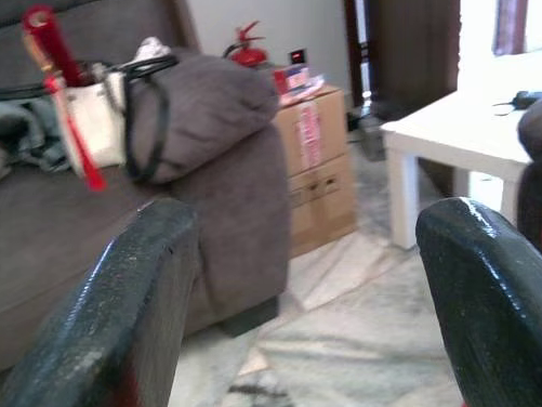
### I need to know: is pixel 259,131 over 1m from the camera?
no

